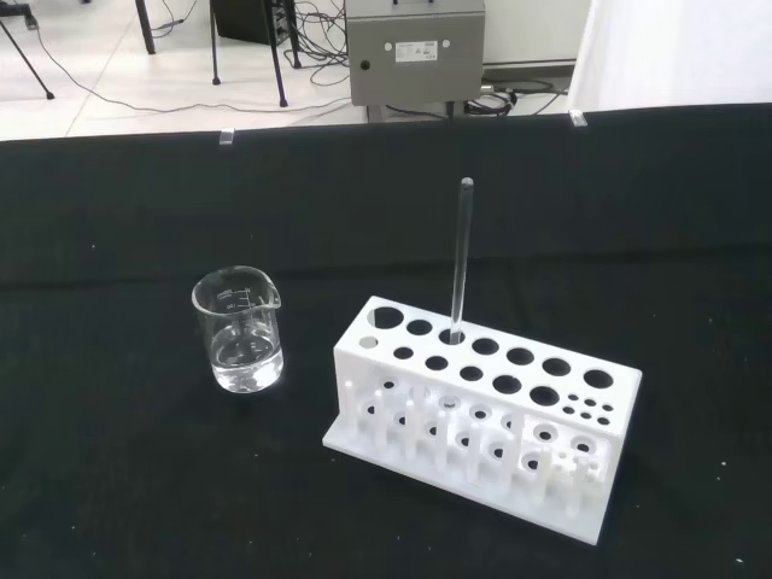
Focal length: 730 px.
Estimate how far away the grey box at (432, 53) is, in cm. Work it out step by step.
Real span ≈ 43.9 cm
Edges: (349, 53), (483, 53)
Span in pixels = 483 − 349 = 134 px
Depth = focal length × real span ÷ span in pixels = 730 × 43.9 ÷ 134 = 239.2 cm
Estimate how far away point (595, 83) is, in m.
1.558
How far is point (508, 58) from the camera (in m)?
2.790
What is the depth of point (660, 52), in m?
1.299
